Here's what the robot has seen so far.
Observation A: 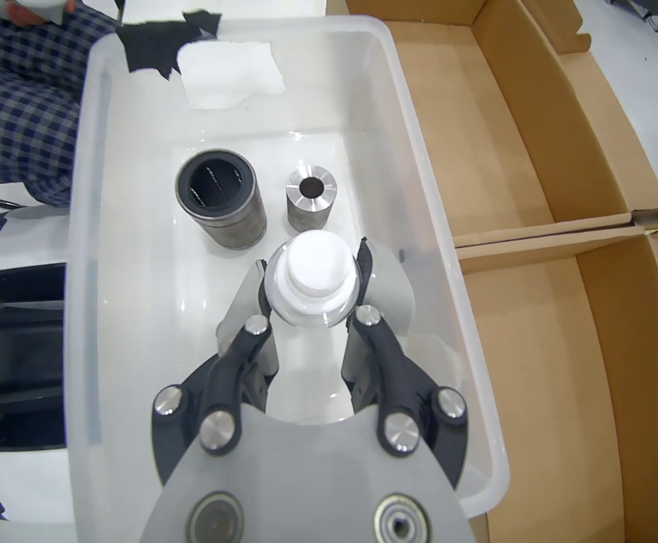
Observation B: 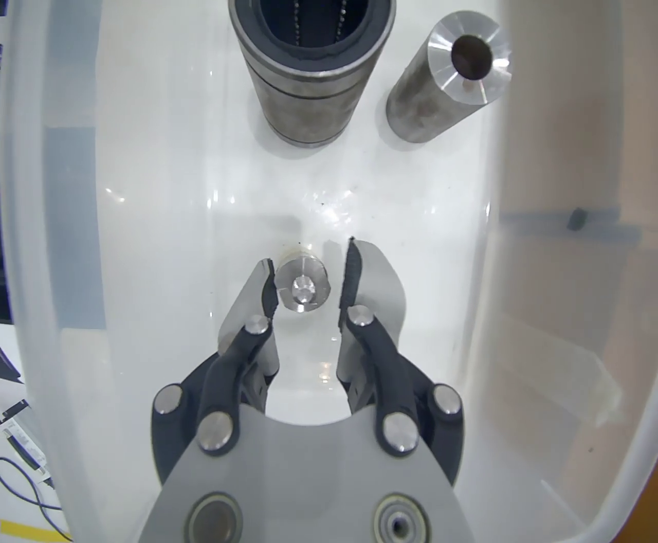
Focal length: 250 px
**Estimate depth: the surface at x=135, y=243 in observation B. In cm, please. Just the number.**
14.4

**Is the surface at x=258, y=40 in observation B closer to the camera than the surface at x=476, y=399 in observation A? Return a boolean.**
True

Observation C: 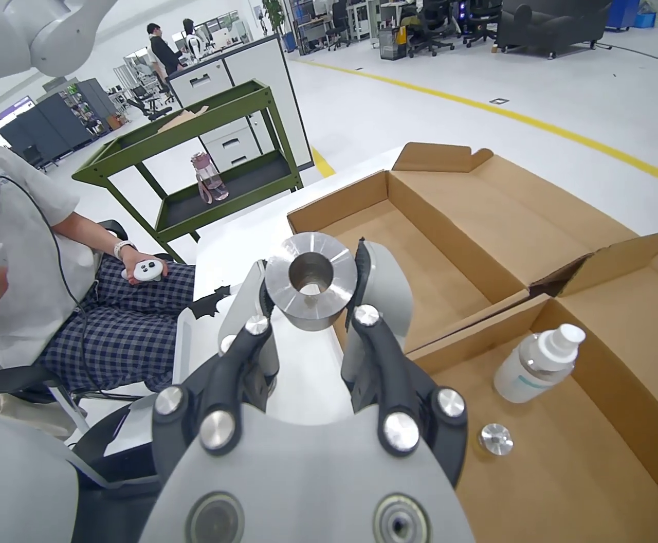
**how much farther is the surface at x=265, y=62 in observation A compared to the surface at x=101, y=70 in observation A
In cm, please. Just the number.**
3.3

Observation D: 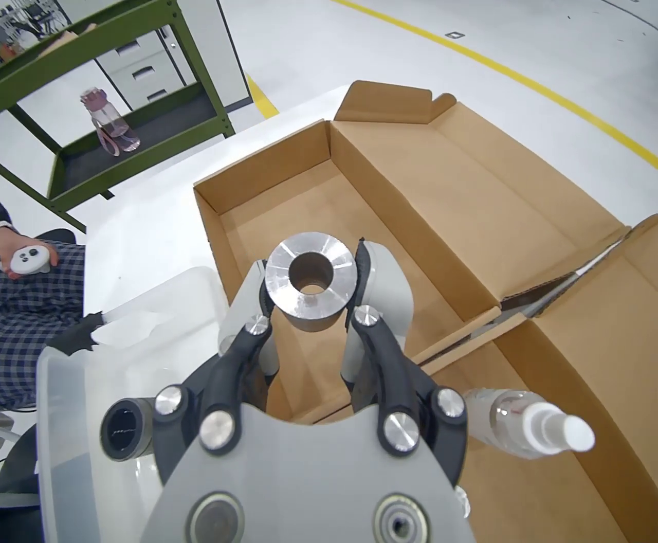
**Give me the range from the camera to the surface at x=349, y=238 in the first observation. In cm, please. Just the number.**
23.0

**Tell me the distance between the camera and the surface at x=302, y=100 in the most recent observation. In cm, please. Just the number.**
161.3

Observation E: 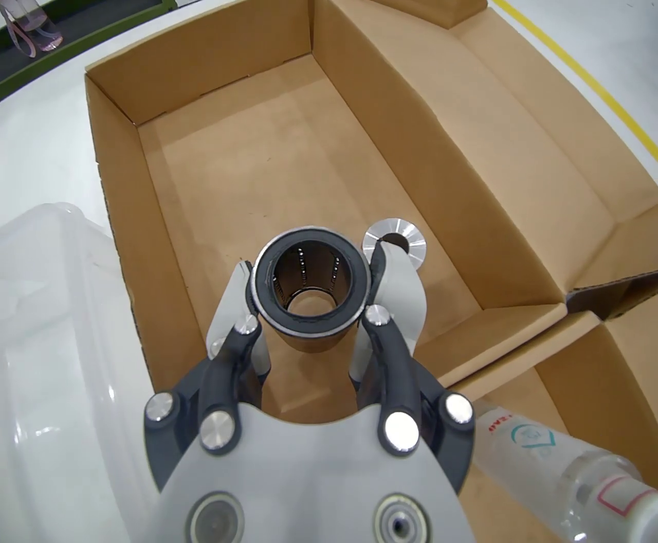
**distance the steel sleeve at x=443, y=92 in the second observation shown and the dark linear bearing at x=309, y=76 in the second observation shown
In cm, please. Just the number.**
5.7

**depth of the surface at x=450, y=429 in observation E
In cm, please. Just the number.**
6.3

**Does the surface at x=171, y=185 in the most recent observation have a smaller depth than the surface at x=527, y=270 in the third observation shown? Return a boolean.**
True

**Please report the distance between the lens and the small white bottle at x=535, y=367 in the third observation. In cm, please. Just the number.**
17.8

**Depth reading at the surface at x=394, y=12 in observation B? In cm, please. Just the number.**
6.7

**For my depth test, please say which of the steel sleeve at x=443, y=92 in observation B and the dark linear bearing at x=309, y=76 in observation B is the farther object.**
steel sleeve

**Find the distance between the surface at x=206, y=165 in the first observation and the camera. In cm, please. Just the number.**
16.3

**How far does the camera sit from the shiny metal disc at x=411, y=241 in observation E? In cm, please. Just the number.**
14.8

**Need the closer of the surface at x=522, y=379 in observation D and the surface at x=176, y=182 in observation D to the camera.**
surface at x=522, y=379 in observation D

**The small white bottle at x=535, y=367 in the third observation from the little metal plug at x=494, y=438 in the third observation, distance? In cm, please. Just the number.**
7.4

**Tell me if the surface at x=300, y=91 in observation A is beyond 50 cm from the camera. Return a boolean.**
False

